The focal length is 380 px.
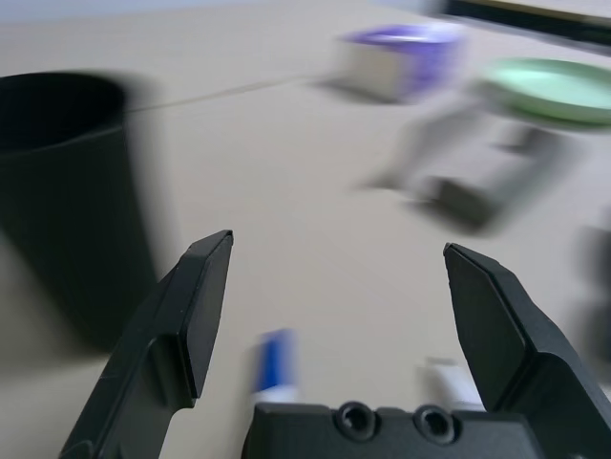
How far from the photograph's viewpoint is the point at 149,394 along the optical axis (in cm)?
7.3

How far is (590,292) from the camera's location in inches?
8.67

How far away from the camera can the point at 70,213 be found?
5.69 inches

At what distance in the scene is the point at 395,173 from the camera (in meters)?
0.320

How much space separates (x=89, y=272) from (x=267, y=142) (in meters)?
0.233

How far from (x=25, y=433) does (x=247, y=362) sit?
3.87 inches

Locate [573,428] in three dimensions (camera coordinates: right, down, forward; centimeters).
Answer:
(5.0, 3.6, 6.9)

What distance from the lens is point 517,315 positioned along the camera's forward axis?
8.3 cm

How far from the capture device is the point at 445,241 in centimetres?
25.5

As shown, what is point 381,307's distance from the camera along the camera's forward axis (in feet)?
0.695

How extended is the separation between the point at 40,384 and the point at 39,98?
13.7cm

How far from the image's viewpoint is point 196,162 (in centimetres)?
33.4

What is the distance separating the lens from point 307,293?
22.0cm

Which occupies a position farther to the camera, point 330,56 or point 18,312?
point 330,56

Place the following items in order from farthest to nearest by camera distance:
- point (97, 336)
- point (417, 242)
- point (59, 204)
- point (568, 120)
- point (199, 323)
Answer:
1. point (568, 120)
2. point (417, 242)
3. point (97, 336)
4. point (59, 204)
5. point (199, 323)

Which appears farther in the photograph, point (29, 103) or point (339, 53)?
point (339, 53)

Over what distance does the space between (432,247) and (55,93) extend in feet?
0.753

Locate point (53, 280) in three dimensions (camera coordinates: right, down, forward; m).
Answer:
(-0.109, 0.020, 0.162)

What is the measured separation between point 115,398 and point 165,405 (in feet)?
0.064

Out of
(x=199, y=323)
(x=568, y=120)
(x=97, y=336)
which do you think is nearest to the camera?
(x=199, y=323)

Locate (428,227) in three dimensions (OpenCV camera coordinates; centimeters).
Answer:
(8.8, -0.5, 26.7)

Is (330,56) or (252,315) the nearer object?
(252,315)

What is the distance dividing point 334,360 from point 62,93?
0.601 feet
